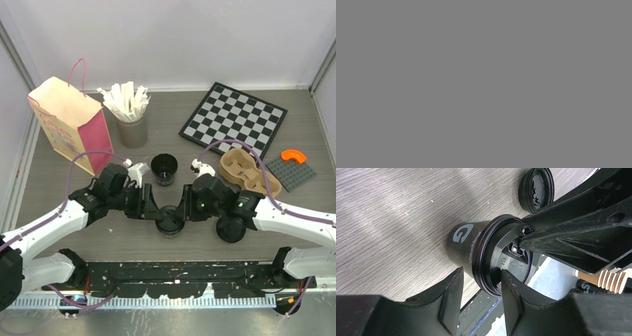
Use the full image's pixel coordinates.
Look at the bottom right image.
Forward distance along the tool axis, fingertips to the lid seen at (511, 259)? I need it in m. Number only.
0.012

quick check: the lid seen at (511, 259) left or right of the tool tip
right

